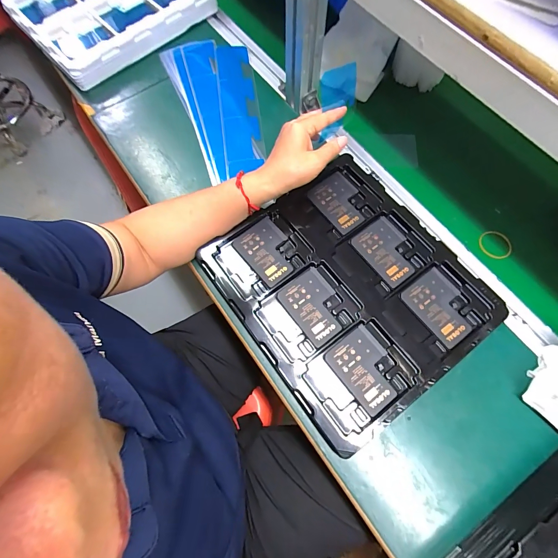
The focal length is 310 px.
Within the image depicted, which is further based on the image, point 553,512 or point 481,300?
point 481,300

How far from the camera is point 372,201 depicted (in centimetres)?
45.9

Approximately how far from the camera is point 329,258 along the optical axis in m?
0.43

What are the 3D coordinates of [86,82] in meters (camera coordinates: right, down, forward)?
(-0.350, -0.356, 0.567)

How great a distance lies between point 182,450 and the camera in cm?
28.0

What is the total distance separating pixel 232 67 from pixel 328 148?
13.28 inches

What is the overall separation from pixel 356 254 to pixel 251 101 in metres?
0.35

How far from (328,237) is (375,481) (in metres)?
0.31

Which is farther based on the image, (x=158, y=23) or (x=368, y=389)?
(x=158, y=23)

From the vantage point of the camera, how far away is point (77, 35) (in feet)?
1.96

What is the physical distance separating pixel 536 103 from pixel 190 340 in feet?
1.80

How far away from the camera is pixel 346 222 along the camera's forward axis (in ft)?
1.49

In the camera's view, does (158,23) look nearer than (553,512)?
No

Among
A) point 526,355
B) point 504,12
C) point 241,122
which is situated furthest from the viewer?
point 241,122

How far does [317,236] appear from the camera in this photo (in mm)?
455

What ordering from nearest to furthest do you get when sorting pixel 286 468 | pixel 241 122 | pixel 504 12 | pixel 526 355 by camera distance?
pixel 504 12 → pixel 526 355 → pixel 286 468 → pixel 241 122

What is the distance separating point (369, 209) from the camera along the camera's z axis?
0.46 meters

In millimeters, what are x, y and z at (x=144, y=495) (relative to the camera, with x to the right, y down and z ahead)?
(-81, 130, 188)

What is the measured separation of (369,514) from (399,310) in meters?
0.24

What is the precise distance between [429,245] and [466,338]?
0.13 metres

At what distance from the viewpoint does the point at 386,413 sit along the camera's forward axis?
36.4 cm

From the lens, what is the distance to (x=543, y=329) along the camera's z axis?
42.0 cm

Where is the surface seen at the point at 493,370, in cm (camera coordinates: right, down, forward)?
(27.4, 11.6, 39.9)
